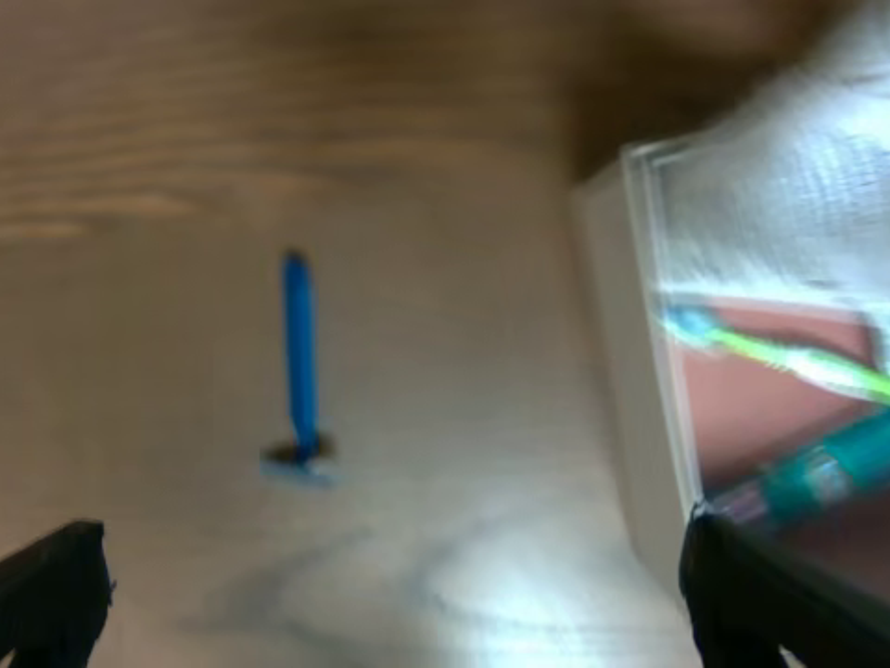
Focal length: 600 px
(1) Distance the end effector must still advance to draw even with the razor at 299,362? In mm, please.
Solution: 207
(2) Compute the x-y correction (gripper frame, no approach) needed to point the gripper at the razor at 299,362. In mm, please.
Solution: 44 to the left, 80 down
